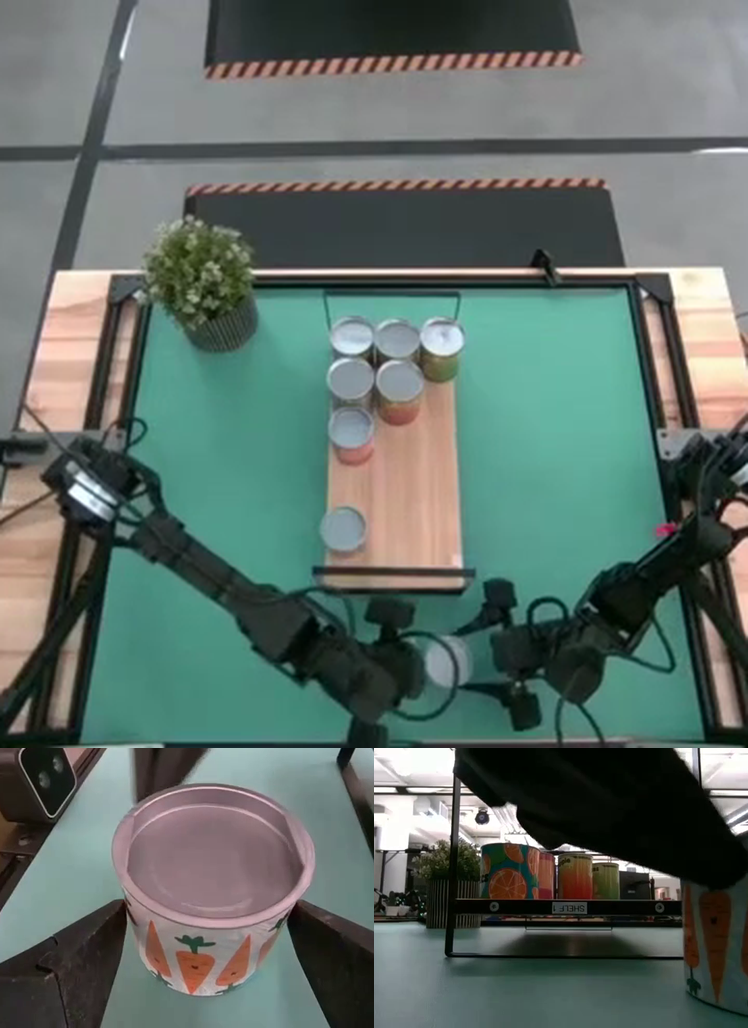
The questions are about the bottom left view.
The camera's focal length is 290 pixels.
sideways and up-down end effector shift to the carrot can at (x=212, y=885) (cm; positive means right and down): [-0.2, -1.7]
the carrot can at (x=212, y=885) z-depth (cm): 9.4
